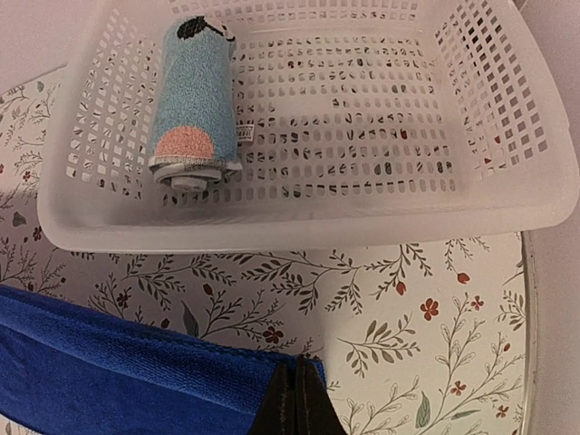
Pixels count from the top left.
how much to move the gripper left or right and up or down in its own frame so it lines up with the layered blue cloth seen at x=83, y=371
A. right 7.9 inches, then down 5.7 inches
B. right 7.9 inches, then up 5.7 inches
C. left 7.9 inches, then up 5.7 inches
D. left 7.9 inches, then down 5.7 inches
D
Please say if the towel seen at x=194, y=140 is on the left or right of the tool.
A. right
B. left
B
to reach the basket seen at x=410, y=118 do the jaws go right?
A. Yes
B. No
A
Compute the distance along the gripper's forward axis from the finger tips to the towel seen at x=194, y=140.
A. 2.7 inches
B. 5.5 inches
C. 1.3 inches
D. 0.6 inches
B
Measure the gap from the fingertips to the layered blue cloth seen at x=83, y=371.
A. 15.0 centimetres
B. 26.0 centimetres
B
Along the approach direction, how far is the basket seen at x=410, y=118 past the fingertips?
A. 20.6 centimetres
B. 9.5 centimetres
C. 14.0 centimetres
A
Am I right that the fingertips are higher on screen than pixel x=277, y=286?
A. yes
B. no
B
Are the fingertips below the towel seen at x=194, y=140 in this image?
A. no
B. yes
B
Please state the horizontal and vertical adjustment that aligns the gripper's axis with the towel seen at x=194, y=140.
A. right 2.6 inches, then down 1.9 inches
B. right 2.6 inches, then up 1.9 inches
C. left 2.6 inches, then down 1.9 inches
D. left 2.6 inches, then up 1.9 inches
D
